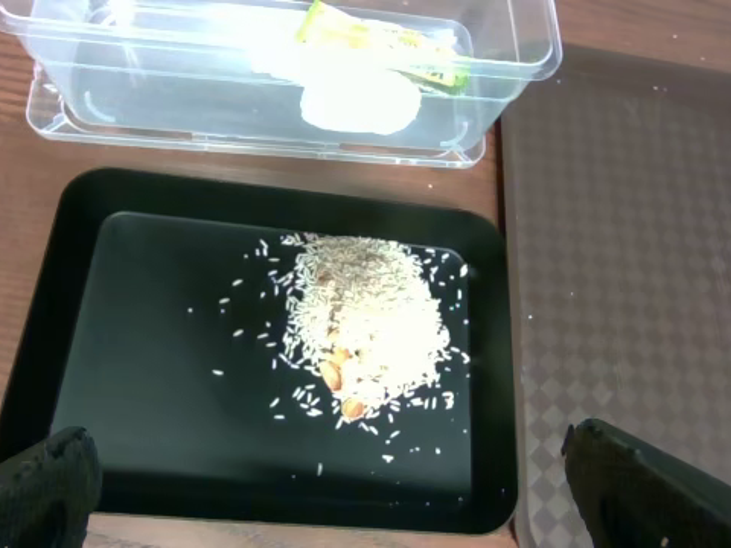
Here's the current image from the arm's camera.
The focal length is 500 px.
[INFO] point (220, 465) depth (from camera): 27.7 centimetres
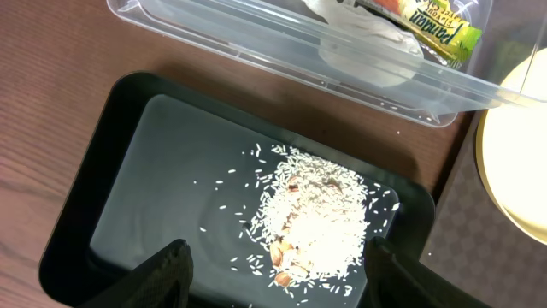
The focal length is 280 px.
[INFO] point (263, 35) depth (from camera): 20.3 centimetres
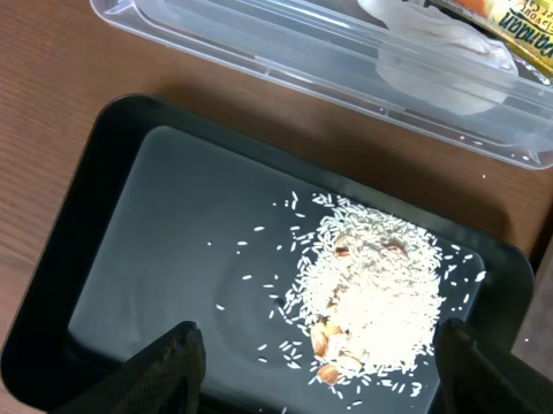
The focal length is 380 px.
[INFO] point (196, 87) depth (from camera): 25.5 centimetres
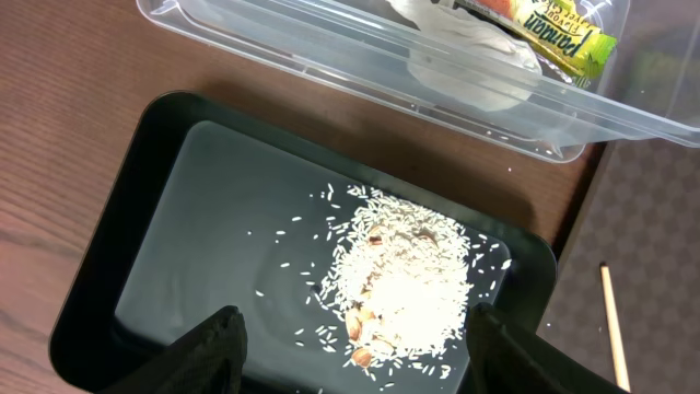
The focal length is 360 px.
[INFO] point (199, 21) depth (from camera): 24.3 centimetres
